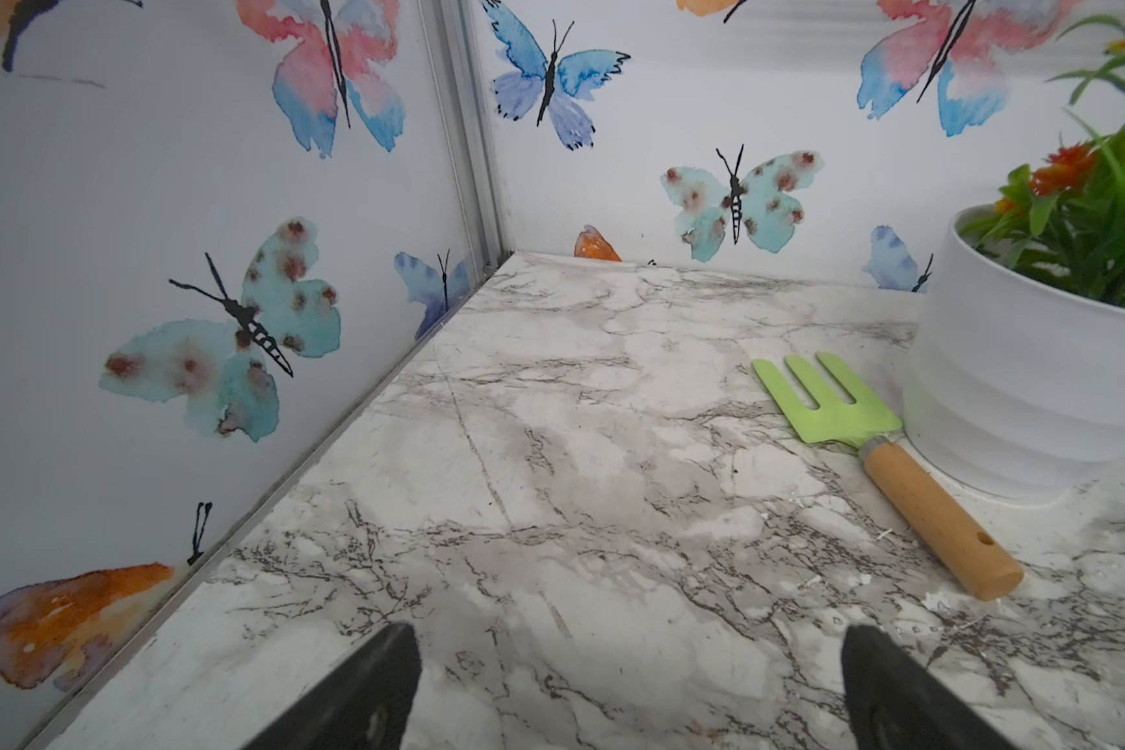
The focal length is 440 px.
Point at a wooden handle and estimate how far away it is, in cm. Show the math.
Position in the image: (975, 558)
Edges: (920, 535), (955, 501)
Size in the image = sqrt((955 - 920)**2 + (535 - 501)**2) = 49 px
Physical size ~ 2.3 cm
Distance from the camera = focal length * physical size / size in the image = 440 * 2.3 / 49 = 20.7 cm
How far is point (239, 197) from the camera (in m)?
0.278
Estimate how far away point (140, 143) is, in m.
0.231
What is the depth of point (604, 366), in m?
0.335
